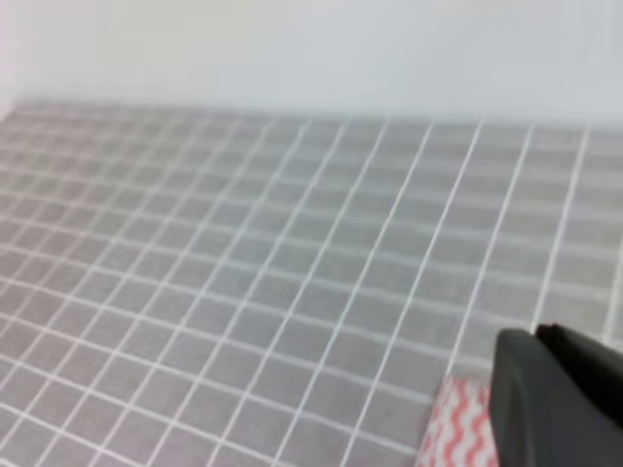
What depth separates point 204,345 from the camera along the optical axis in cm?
53.2

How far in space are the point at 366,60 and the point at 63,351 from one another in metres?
0.416

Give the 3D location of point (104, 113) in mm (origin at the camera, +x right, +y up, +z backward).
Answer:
(-290, 204, -883)

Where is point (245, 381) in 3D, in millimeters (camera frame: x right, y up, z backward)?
(-46, -109, -494)

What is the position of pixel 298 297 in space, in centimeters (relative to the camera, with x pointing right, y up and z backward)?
(-0.2, -4.2, -53.8)

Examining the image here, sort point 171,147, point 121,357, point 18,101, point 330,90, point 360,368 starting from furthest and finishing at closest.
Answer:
point 18,101
point 171,147
point 330,90
point 121,357
point 360,368

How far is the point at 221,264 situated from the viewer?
23.51 inches

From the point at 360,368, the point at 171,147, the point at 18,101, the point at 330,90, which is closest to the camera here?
the point at 360,368

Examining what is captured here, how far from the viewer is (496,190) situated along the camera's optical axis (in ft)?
1.817

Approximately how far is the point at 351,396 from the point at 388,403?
30 mm

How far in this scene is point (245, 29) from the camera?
639mm

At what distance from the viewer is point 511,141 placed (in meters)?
0.591

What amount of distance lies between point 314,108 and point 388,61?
12.2 centimetres

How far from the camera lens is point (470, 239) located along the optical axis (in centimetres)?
52.5

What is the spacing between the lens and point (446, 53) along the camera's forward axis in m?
0.559

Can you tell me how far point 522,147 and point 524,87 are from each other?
5.9cm

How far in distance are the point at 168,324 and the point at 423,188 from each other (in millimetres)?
280

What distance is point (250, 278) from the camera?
572mm

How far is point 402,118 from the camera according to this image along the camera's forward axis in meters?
0.645

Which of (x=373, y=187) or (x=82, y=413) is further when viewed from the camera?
(x=373, y=187)

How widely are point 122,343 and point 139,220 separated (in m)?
0.174

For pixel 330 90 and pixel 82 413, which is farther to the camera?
pixel 330 90

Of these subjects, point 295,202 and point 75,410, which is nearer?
point 75,410
